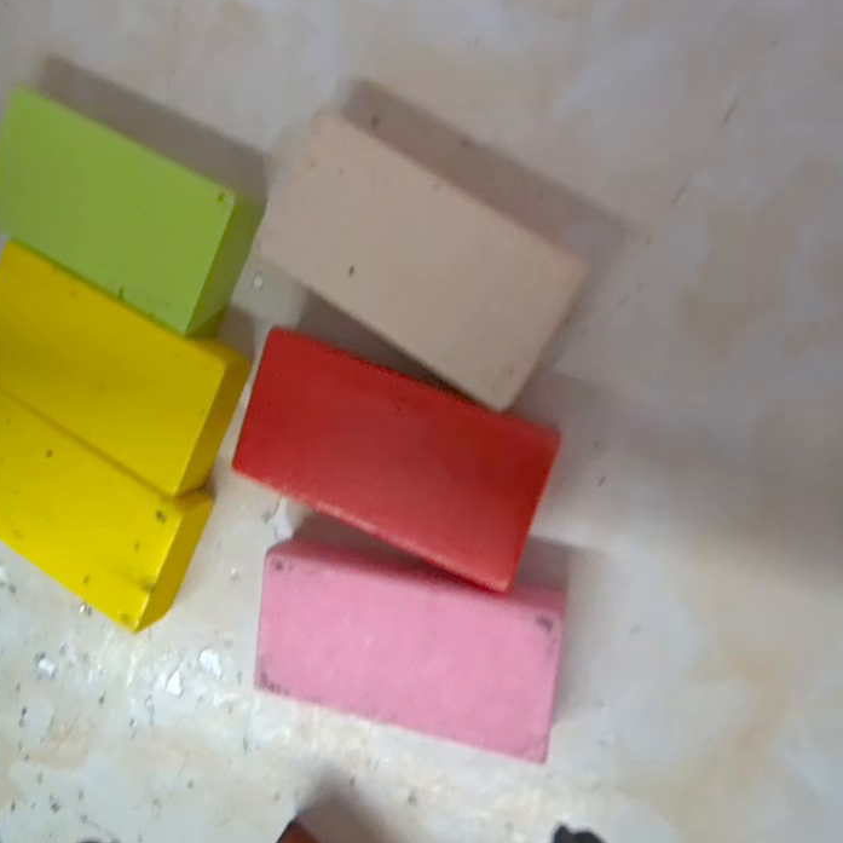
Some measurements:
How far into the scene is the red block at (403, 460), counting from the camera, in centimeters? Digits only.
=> 16
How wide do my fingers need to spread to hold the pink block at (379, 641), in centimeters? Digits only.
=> 3
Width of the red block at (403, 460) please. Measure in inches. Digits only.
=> 1
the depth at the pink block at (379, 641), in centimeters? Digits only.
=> 16
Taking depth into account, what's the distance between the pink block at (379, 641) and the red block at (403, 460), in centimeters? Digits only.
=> 3
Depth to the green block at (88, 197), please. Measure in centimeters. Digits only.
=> 18
